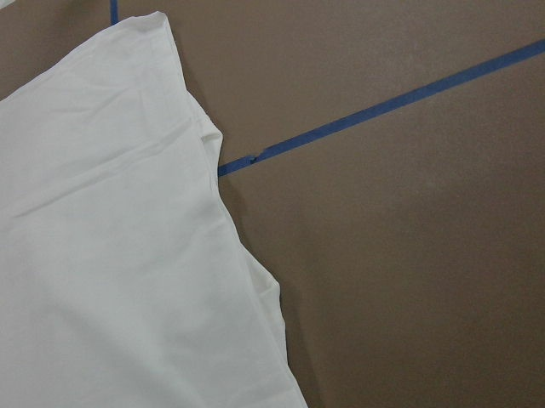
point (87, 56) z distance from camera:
18 inches
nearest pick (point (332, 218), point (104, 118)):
point (332, 218)
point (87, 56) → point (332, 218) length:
14 inches
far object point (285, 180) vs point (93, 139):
point (93, 139)
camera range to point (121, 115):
16 inches
